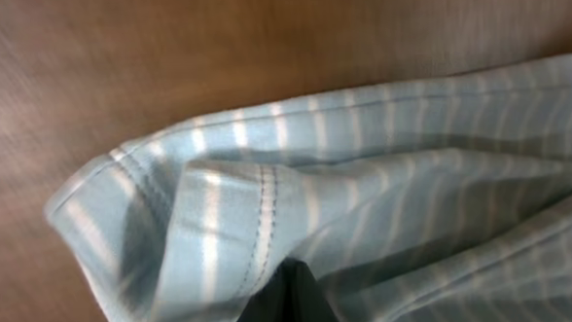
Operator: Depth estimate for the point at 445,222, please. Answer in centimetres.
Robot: 10.9cm
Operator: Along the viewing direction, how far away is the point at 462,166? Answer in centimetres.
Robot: 10.3cm
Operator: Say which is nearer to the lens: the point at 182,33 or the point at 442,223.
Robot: the point at 182,33
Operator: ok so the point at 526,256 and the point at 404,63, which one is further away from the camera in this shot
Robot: the point at 526,256
